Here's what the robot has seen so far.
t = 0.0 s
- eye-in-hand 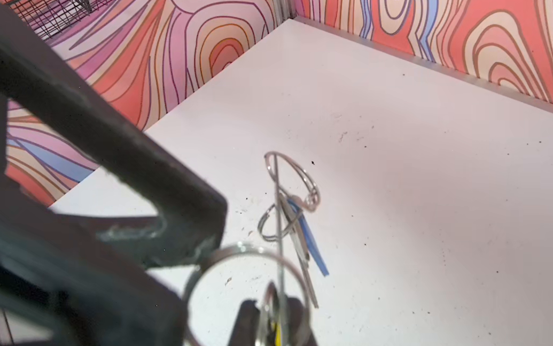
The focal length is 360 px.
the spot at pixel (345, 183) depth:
20.6 inches.
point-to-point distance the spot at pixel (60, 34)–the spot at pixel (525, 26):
28.0 inches.
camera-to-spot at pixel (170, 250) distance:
3.3 inches.
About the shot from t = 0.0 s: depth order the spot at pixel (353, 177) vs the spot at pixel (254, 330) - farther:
The spot at pixel (353, 177).
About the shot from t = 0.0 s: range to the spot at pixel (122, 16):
23.2 inches.
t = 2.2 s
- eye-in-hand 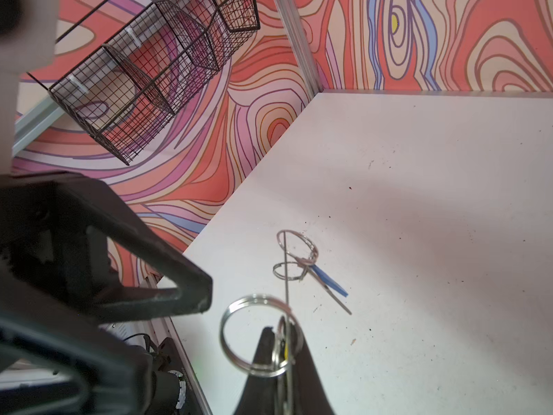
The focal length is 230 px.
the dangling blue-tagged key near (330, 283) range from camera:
15.1 inches.
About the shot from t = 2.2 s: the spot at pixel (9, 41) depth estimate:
3.0 inches.
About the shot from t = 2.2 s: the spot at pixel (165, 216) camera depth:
24.1 inches.
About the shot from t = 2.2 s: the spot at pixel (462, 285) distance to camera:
11.9 inches.
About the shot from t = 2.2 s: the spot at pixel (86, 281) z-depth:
4.2 inches.
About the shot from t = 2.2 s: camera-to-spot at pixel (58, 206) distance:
4.0 inches.
